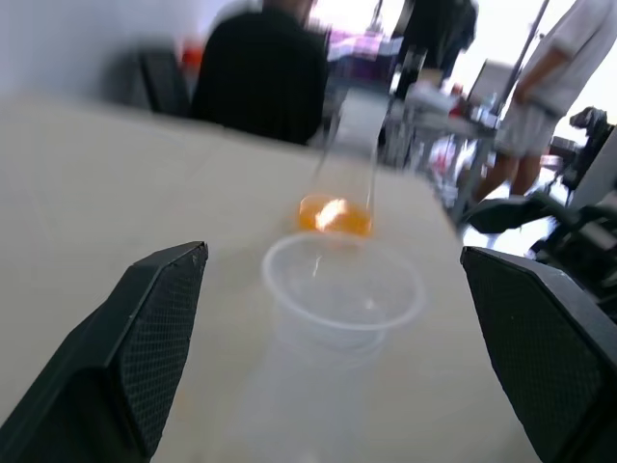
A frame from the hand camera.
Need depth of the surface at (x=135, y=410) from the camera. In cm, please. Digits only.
6.2
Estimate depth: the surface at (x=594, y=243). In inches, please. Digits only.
8.4
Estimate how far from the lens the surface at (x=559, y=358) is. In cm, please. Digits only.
6.4
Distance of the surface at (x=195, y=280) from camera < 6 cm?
no
